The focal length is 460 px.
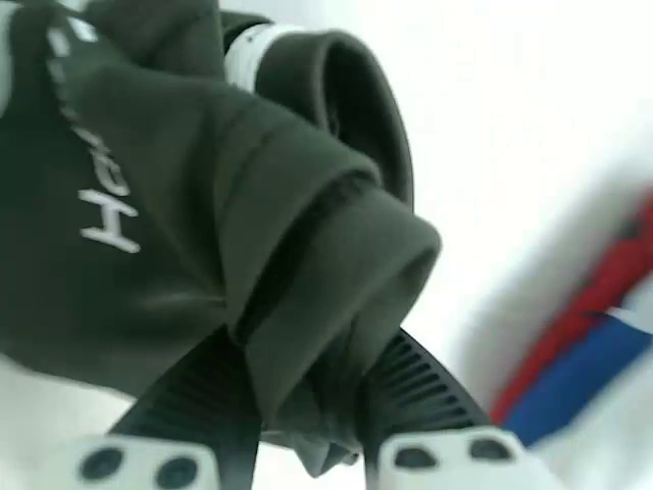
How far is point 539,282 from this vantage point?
0.175 meters

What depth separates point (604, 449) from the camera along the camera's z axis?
0.138 metres

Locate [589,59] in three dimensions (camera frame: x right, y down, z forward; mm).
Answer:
(76, -56, 139)

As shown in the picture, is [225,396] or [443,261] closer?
[225,396]

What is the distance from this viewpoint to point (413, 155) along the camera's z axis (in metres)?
0.155

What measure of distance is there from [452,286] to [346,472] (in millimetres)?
113

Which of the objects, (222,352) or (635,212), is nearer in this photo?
(222,352)

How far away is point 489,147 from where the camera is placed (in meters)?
0.152

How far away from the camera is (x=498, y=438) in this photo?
77 mm

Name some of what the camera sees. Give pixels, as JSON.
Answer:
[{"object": "black shirt", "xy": [255, 204]}]

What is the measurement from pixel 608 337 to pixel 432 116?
0.092 metres

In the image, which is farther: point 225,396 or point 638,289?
point 638,289

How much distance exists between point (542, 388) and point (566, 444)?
0.025 meters

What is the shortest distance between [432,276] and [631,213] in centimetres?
7.1

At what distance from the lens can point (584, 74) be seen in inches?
5.54

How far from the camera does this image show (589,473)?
0.139 m

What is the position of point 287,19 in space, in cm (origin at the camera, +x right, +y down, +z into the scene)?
(-1.4, -6.7, 13.7)

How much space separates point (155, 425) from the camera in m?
0.081
